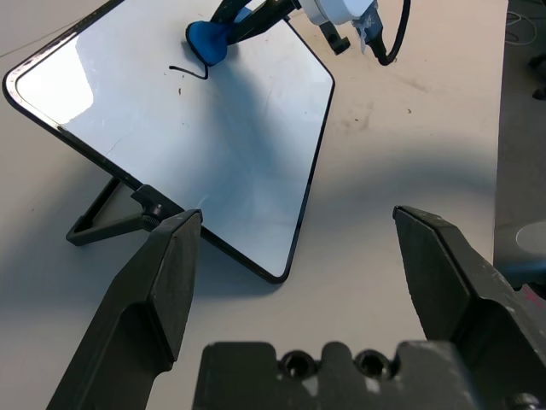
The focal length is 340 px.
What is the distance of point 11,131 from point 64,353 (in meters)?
0.229

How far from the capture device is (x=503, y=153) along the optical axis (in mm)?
1441

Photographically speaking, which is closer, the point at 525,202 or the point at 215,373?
the point at 215,373

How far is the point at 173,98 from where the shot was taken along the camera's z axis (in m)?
0.231

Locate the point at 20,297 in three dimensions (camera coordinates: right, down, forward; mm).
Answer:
(-167, 60, 220)

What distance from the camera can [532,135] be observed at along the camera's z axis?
1.521 meters

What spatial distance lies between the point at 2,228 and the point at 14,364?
108 millimetres

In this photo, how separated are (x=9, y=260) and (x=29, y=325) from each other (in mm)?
55

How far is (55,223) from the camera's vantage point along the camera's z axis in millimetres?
258

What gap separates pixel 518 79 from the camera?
179.4 centimetres

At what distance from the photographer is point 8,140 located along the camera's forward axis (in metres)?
0.307

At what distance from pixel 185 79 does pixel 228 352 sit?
0.739 feet

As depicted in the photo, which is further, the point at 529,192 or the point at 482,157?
the point at 529,192

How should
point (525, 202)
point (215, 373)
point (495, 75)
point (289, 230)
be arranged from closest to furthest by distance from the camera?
point (215, 373), point (289, 230), point (495, 75), point (525, 202)

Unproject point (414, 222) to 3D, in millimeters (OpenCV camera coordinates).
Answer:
(44, 5, 104)

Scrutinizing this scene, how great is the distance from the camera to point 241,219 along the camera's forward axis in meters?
0.237

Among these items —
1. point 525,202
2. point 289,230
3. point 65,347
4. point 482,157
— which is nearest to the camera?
point 65,347

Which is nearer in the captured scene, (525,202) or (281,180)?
(281,180)

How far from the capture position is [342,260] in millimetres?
260

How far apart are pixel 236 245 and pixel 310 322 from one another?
72 millimetres

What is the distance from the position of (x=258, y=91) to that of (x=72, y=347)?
0.237 m

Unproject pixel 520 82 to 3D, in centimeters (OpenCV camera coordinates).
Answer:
(131.2, -65.7, 177.8)

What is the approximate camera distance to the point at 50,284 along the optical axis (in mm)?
228
